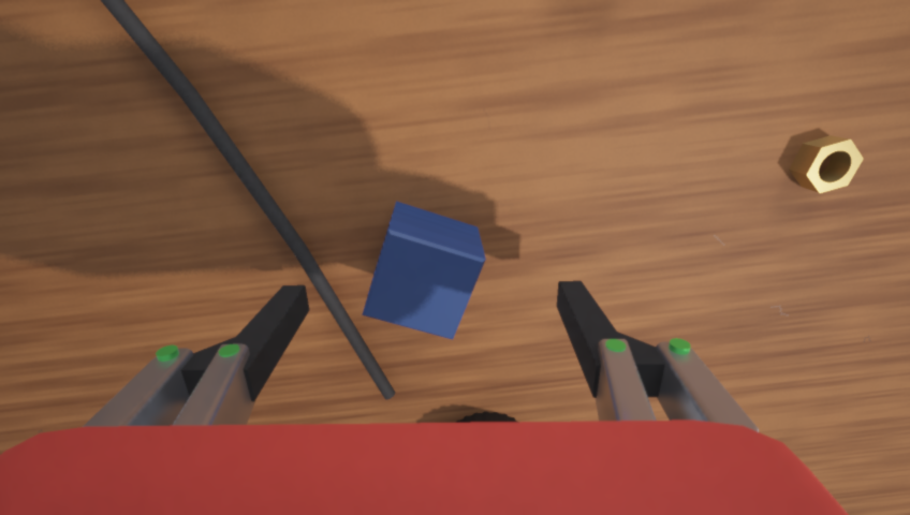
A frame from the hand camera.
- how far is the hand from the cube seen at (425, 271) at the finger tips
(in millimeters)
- roughly 15 millimetres
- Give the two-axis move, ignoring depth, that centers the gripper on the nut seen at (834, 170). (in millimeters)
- 139 millimetres to the right and 36 millimetres up
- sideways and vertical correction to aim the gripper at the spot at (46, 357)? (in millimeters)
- 154 millimetres to the left and 37 millimetres down
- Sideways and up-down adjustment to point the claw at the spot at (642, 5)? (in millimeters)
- 64 millimetres to the right and 86 millimetres up
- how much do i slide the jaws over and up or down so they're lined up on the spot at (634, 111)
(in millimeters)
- 67 millimetres to the right and 55 millimetres up
